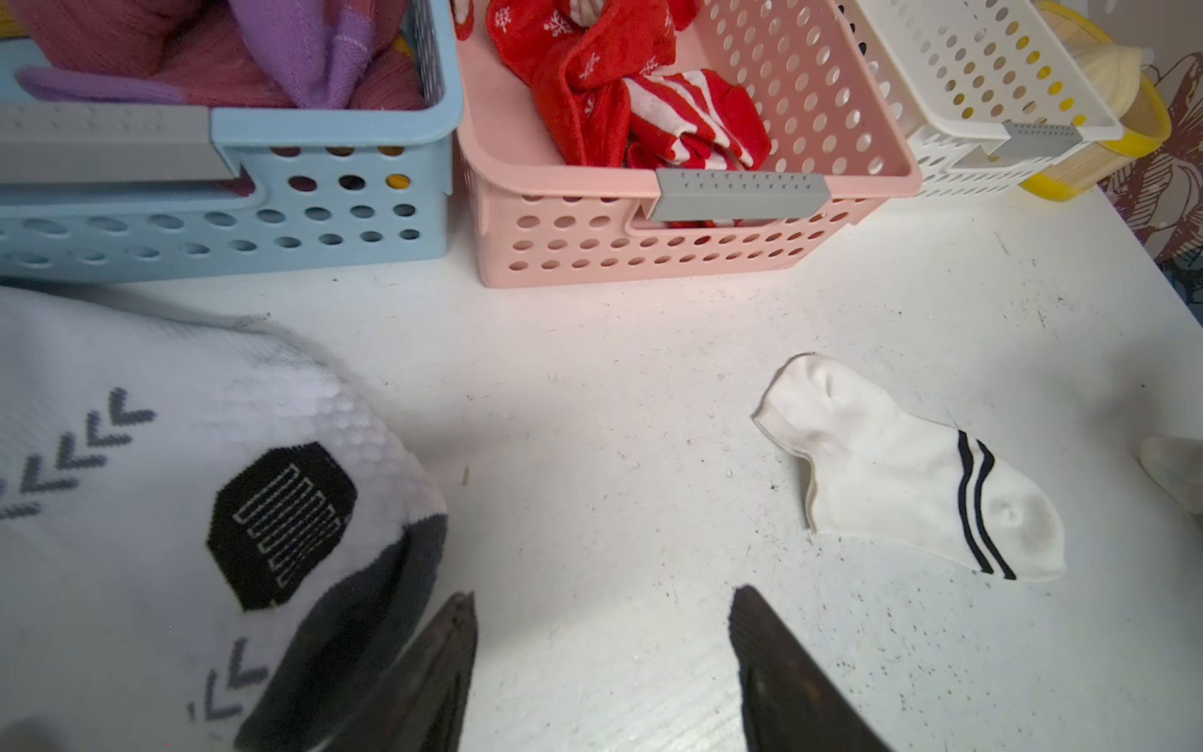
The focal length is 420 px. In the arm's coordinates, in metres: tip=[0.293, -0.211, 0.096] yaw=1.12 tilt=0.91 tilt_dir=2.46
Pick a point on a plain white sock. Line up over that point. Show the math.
Plain white sock: at (908, 481)
Spot straight below the gripper: (538, 588)
Offset right in the image ≈ 0.209 m
Offset up in the image ≈ 0.049 m
Image right, in the arm's axes = (cos(yaw), sin(yaw)) = (cos(1.12), sin(1.12)) = (0.436, 0.900)
Image up, in the arm's axes = (-sin(yaw), cos(yaw)) = (-0.900, 0.436)
Move = offset right × image right + offset up × image up = 0.209 × (0.436, 0.900) + 0.049 × (-0.900, 0.436) = (0.047, 0.209) m
Target = tip + move = (0.293, -0.211) + (0.047, 0.209) = (0.340, -0.002) m
Length of the move = √(0.047² + 0.209²) = 0.214 m
Lined up before the move (within 0.02 m)? 0.214 ≥ 0.02, so no
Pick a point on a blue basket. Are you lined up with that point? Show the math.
Blue basket: at (348, 173)
Spot straight below the gripper: (538, 588)
Offset right in the image ≈ -0.081 m
Offset up in the image ≈ 0.121 m
Image right, in the arm's axes = (cos(yaw), sin(yaw)) = (cos(1.12), sin(1.12)) = (0.436, 0.900)
Image up, in the arm's axes = (-sin(yaw), cos(yaw)) = (-0.900, 0.436)
Move = offset right × image right + offset up × image up = -0.081 × (0.436, 0.900) + 0.121 × (-0.900, 0.436) = (-0.144, -0.020) m
Target = tip + move = (0.293, -0.211) + (-0.144, -0.020) = (0.149, -0.231) m
Length of the move = √((-0.144)² + (-0.020)²) = 0.145 m
Lined up (within 0.02 m)? 0.145 ≥ 0.02, so no
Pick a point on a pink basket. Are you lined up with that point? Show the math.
Pink basket: at (566, 228)
Spot straight below the gripper: (538, 588)
Offset right in the image ≈ -0.005 m, ignoring height (the point only appears right of the landing spot because of the viewpoint)
Offset up in the image ≈ 0.125 m
Image right, in the arm's axes = (cos(yaw), sin(yaw)) = (cos(1.12), sin(1.12)) = (0.436, 0.900)
Image up, in the arm's axes = (-sin(yaw), cos(yaw)) = (-0.900, 0.436)
Move = offset right × image right + offset up × image up = -0.005 × (0.436, 0.900) + 0.125 × (-0.900, 0.436) = (-0.115, 0.050) m
Target = tip + move = (0.293, -0.211) + (-0.115, 0.050) = (0.178, -0.161) m
Length of the move = √((-0.115)² + 0.050²) = 0.125 m
Lined up (within 0.02 m)? 0.125 ≥ 0.02, so no
